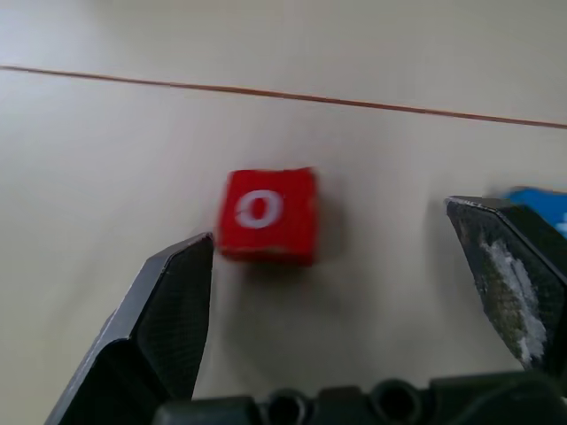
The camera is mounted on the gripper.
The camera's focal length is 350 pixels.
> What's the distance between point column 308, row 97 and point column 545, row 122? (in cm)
9.1
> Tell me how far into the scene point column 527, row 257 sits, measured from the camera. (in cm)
6.6
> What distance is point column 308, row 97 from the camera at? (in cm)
14.5
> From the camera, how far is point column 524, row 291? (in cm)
6.7
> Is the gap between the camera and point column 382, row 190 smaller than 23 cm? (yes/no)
yes
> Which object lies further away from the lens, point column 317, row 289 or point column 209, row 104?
point column 209, row 104
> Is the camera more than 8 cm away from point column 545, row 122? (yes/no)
yes
